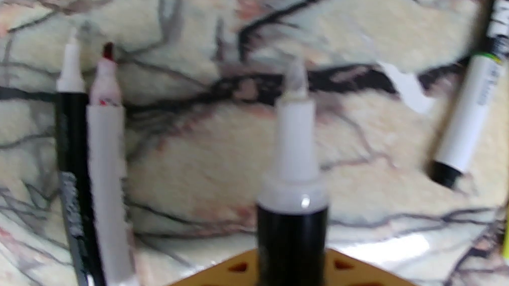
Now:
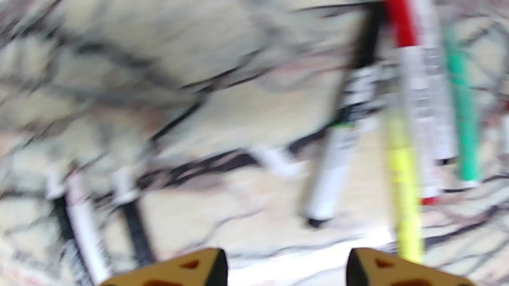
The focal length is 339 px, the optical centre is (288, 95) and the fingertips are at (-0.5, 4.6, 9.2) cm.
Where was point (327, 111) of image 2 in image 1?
[465, 41]
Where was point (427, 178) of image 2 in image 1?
out of view
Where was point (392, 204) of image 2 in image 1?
out of view
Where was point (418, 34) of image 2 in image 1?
out of view
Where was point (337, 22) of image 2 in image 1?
out of view
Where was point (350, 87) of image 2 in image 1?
[496, 16]
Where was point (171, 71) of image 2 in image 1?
out of view
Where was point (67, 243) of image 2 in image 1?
[65, 176]
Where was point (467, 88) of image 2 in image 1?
out of view
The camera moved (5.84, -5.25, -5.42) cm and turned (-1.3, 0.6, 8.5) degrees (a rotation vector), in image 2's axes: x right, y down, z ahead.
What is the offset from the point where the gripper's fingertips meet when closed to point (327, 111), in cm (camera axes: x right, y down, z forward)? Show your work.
Same point in image 1: (465, 41)
Lens distortion: too large to triangulate
Depth by eye ≈ 20.5 cm
Right of the camera = (x − centre x) × depth / focal length = (327 − 288) × 20.5 / 339 = 2.4 cm
Down from the camera = (y − centre y) × depth / focal length = (111 − 95) × 20.5 / 339 = 1.0 cm
From the fingertips = (right, down, depth) − fingertips = (2.4, 1.0, 20.5) − (-0.5, 4.6, 9.2) = (2.9, -3.6, 11.3) cm
Is that point where the fingertips would close? no
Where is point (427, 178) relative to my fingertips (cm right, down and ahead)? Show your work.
Same point in image 1: out of view, so can't triangulate
Depth by eye ≈ 19.9 cm
Right of the camera ≈ 9.0 cm
Down from the camera ≈ 5.3 cm
From the fingertips = (right, down, depth) − fingertips = (9.0, 5.3, 19.9) − (-0.5, 4.6, 9.2) = (9.5, 0.7, 10.7) cm
Is that point where the fingertips would close? no
